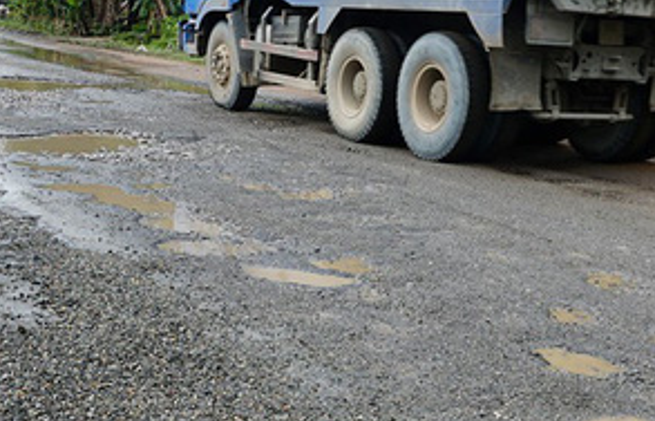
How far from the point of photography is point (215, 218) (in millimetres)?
6915

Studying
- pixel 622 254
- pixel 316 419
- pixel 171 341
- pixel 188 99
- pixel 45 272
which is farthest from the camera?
pixel 188 99

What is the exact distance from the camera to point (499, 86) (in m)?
9.56

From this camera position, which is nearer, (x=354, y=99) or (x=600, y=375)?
(x=600, y=375)

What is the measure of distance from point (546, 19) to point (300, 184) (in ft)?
8.20

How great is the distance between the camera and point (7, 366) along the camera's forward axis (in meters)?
4.12

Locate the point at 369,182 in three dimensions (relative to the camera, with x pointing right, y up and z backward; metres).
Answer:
(0.32, 0.21, -8.58)

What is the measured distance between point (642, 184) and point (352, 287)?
470 centimetres

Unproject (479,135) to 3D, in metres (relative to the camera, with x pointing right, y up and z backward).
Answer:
(1.34, 0.65, -10.04)

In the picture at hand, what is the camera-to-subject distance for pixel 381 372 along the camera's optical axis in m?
4.19

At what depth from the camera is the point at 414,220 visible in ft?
23.4

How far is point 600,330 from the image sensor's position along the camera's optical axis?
490 centimetres

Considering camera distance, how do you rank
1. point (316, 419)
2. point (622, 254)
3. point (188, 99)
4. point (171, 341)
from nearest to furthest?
point (316, 419), point (171, 341), point (622, 254), point (188, 99)

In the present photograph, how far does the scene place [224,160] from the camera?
929 centimetres

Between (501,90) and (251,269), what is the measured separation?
4.47 m

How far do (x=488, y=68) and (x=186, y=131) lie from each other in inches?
119

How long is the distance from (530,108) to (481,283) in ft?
14.1

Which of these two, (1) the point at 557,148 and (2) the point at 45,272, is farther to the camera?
(1) the point at 557,148

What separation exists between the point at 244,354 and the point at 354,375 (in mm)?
453

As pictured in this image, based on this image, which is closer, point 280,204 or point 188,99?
point 280,204

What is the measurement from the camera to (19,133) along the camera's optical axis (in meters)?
10.1

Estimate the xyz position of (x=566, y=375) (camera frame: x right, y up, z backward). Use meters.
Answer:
(0.91, -0.63, -4.28)

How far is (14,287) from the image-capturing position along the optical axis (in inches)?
203
